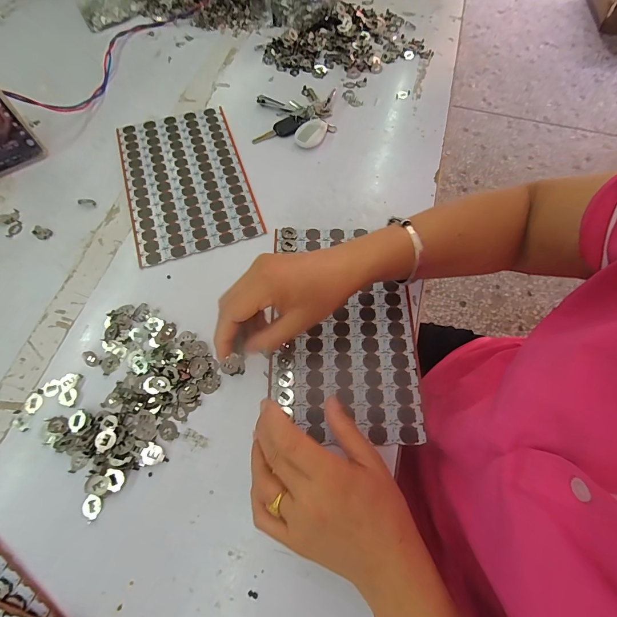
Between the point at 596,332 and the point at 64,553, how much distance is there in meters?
0.433

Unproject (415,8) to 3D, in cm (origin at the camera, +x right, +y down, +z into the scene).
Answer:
(20.3, -57.1, 62.4)

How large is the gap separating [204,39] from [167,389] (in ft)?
2.019

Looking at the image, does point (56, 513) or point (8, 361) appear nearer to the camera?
point (56, 513)

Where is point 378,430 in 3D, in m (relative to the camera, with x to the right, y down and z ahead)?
(0.068, 0.119, 0.320)

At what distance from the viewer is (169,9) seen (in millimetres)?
618

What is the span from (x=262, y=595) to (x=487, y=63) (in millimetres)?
2374

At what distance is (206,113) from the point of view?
19.70 inches

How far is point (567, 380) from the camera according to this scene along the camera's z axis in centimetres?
20.5

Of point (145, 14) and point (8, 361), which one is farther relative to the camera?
point (145, 14)

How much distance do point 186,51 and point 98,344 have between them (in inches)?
20.82

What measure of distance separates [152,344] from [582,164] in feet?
6.289

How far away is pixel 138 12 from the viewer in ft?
1.988

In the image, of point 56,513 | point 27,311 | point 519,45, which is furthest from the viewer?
point 519,45

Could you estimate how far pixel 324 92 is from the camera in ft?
1.731

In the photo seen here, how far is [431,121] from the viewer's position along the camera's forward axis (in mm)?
492

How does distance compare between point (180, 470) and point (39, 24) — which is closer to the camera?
point (180, 470)

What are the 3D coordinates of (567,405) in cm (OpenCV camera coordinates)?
(15.7, 5.9, 19.9)

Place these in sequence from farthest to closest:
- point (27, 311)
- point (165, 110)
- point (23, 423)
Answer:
point (165, 110), point (27, 311), point (23, 423)

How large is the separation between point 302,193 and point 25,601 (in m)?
0.474

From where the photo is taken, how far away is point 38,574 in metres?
0.272

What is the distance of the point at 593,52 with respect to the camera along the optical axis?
1750 mm

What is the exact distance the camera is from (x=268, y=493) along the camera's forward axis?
0.247 meters
